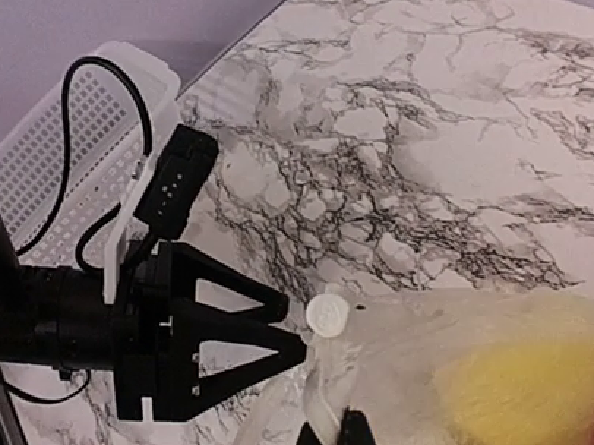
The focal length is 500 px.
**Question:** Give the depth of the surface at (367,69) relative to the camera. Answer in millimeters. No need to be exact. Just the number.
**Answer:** 503

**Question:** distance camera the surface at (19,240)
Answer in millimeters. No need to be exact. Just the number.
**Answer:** 614

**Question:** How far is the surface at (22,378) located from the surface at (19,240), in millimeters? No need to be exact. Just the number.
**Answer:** 215

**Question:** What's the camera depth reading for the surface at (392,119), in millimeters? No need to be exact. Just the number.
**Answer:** 451

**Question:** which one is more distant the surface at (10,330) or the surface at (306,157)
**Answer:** surface at (306,157)

